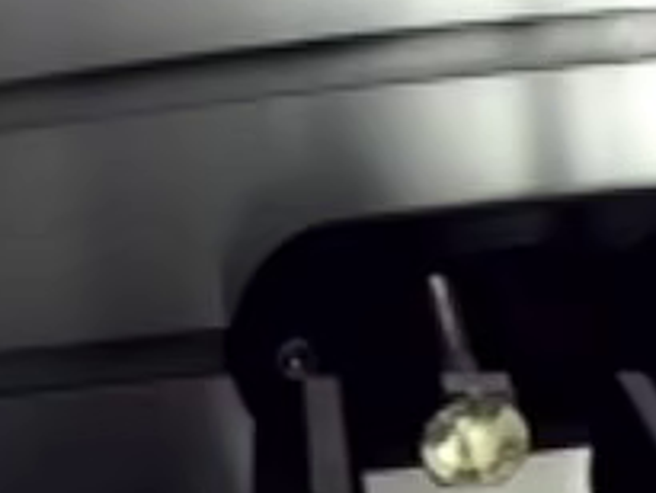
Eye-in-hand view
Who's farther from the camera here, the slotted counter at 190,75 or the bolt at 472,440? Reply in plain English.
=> Probably the slotted counter.
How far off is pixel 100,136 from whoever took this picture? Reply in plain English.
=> Pixel 100,136 sits about 21.9 cm away.
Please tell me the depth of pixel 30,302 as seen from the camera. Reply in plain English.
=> The camera is 22.4 cm from pixel 30,302.
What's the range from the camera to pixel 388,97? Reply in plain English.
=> 21.8 cm, roughly.
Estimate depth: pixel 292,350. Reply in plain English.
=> Maybe 21.5 cm.
